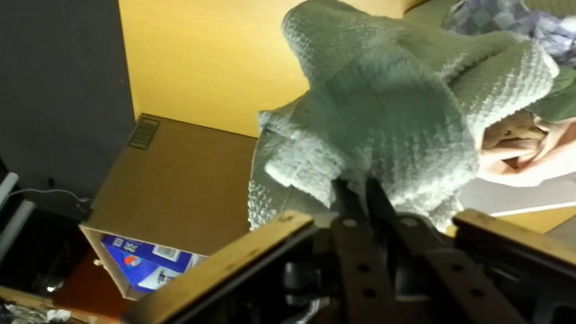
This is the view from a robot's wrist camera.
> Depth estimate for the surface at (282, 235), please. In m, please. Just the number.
0.1
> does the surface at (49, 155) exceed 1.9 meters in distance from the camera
Yes.
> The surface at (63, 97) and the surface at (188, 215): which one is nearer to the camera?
surface at (188, 215)
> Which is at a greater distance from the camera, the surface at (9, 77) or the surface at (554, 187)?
surface at (9, 77)
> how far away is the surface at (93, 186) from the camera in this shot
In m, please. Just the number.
2.8
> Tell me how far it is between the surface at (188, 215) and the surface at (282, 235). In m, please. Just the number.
0.6
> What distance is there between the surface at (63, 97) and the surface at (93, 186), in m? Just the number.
0.9
